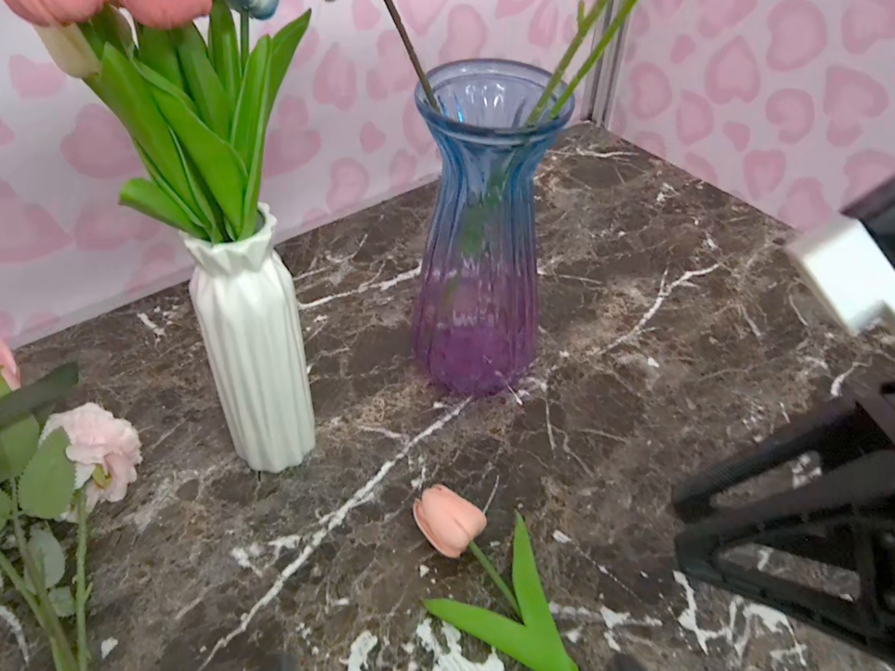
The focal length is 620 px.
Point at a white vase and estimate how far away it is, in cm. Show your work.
Pixel: (242, 289)
Edge pixels: (207, 355), (300, 329)
Apparent size = √((300 − 207)² + (355 − 329)²) = 97 px
Actual size ≈ 5.6 cm
Depth = focal length × actual size / apparent size = 620 × 5.6 / 97 = 35.8 cm
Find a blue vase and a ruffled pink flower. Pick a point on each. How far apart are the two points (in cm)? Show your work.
Blue vase: pixel (478, 281), depth ≈ 44.4 cm
Ruffled pink flower: pixel (99, 436), depth ≈ 42.4 cm
Gap in the image plane ≈ 27.6 cm
Depth gap = 44.4 − 42.4 = 2.0 cm
Distance = √(gap in the image plane² + depth gap²) = √(27.6² + 2.0²) = 27.7 cm
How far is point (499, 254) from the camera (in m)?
0.434
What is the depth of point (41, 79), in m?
0.490
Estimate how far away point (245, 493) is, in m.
0.442
